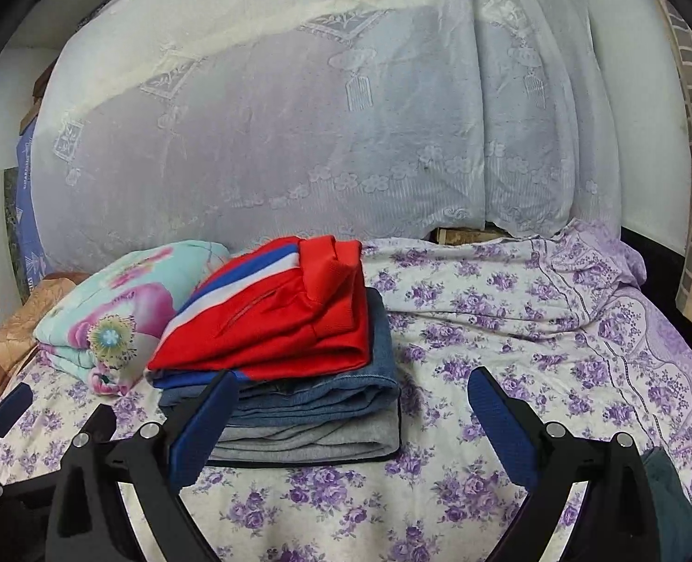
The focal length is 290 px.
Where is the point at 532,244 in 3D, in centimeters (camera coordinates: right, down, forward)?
(39.9, -8.1, 51.6)

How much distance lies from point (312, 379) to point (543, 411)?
0.300 m

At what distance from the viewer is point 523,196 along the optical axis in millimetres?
508

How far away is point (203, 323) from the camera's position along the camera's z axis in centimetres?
25.0

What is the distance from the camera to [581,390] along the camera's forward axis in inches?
11.45

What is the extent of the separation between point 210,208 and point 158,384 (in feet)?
1.674

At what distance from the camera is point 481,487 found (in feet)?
0.677

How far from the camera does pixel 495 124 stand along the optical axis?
0.462 m

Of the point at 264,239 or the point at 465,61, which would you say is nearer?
the point at 465,61

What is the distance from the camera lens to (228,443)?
24.6cm

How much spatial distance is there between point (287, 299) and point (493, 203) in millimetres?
493

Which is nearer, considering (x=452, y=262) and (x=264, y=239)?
(x=452, y=262)

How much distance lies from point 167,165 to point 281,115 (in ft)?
1.060

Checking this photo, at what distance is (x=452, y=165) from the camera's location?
1.639 feet

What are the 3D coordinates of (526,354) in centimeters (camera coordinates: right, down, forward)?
(28.3, 11.3, 37.1)

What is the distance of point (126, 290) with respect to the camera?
17.08 inches

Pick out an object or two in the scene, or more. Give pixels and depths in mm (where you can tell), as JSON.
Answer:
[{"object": "dark green cloth", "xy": [672, 508]}, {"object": "purple-flowered sheet", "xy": [537, 322], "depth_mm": 413}]

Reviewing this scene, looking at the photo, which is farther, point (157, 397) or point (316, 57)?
point (316, 57)
